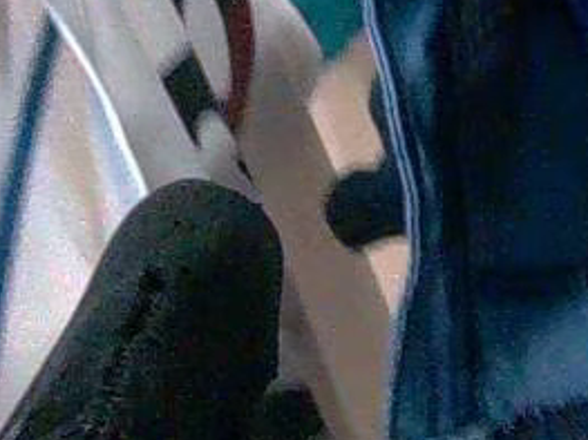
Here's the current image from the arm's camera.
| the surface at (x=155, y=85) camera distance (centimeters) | 30 |
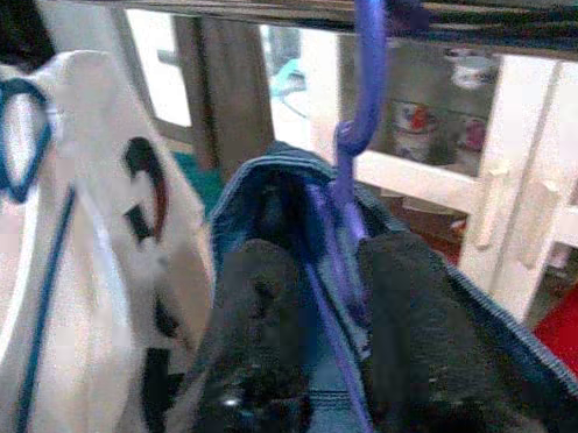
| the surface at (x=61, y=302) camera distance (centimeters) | 25 |
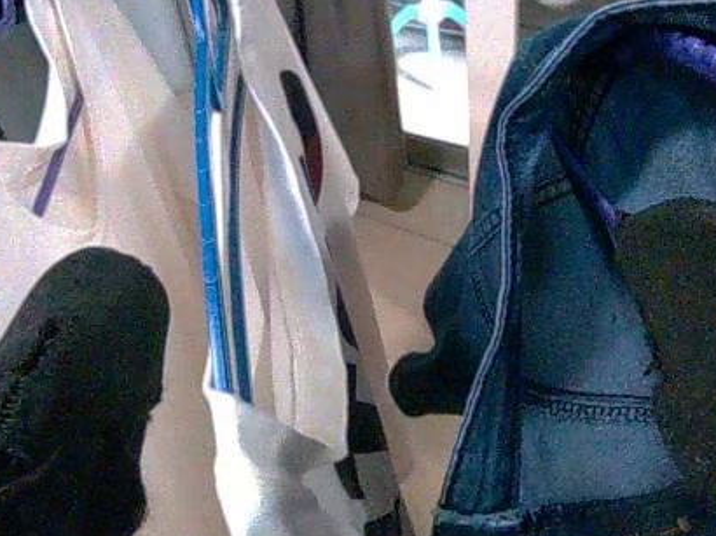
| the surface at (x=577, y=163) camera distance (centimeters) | 23 |
